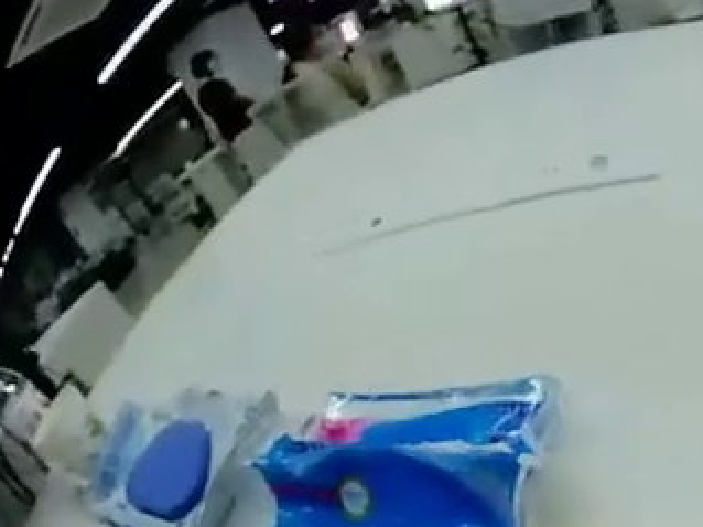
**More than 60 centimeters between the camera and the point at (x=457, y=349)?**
no

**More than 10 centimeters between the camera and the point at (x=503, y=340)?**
yes

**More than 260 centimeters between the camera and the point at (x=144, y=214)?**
yes

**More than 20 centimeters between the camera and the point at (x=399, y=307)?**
yes

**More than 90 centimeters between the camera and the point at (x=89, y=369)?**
yes

